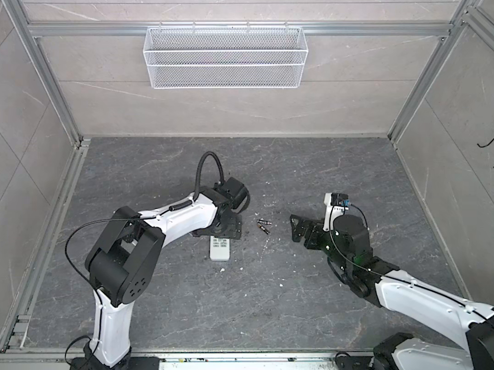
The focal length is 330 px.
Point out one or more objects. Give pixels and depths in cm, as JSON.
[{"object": "white wire mesh basket", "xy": [197, 63], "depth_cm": 89.6}]
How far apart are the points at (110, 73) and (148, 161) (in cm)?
31.4
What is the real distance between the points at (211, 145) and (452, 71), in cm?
77.4
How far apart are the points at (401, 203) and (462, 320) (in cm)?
63.9
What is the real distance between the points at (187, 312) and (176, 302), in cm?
3.7
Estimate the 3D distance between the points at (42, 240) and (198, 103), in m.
0.664
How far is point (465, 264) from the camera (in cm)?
92.3
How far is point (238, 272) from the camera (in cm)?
90.8
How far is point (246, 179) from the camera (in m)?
1.106
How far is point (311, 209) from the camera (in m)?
1.036
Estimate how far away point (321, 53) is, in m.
1.010
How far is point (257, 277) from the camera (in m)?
0.896
